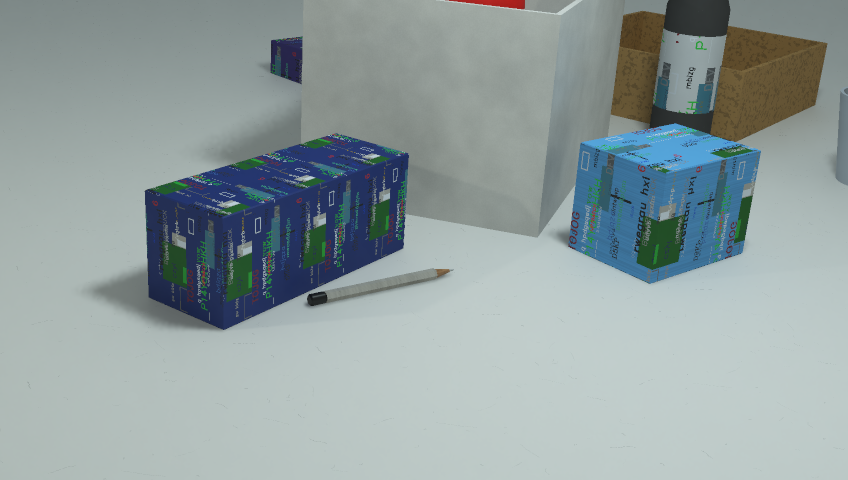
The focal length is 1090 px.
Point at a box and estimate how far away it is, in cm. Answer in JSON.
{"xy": [662, 200], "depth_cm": 73.9}
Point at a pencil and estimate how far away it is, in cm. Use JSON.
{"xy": [375, 286], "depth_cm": 71.8}
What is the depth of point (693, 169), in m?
0.750
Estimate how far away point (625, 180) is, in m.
0.761
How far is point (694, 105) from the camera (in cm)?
105.1
